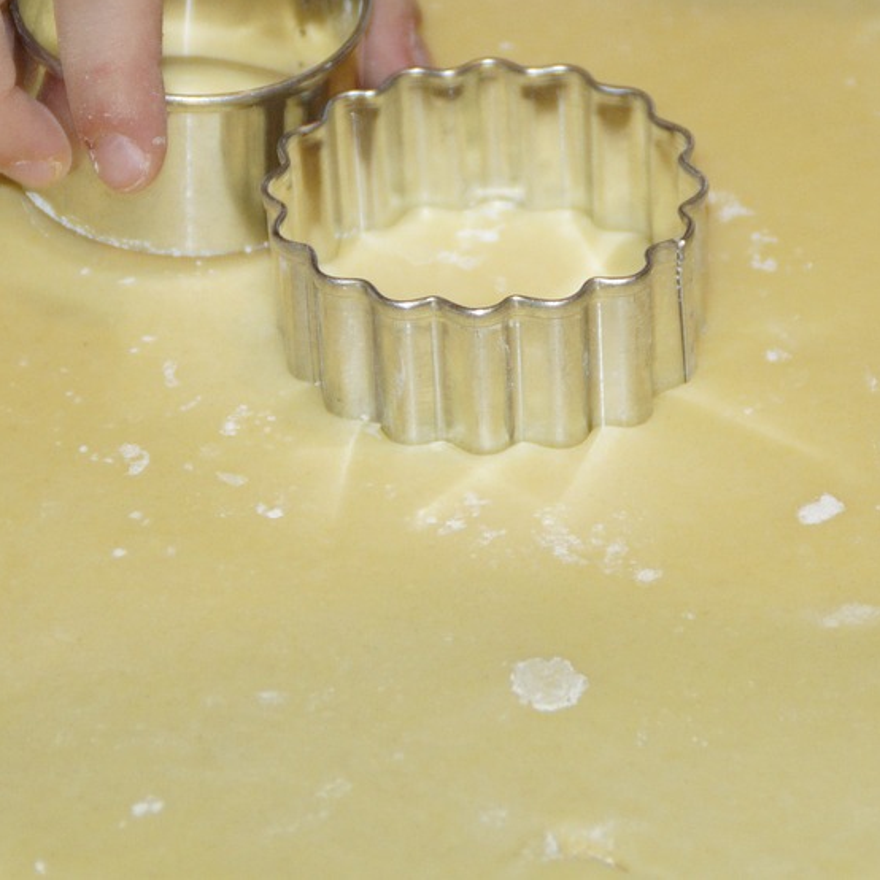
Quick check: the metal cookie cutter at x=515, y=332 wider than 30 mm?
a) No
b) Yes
b

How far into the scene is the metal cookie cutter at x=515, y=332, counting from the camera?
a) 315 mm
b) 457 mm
b

